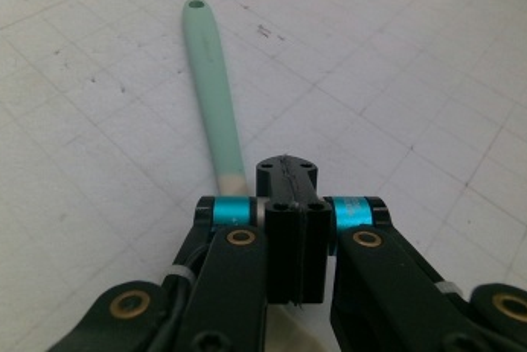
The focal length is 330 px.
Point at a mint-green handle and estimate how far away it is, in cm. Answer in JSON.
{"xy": [200, 34], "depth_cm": 15.5}
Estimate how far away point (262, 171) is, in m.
0.094
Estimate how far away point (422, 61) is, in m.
0.159
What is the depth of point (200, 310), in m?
0.051
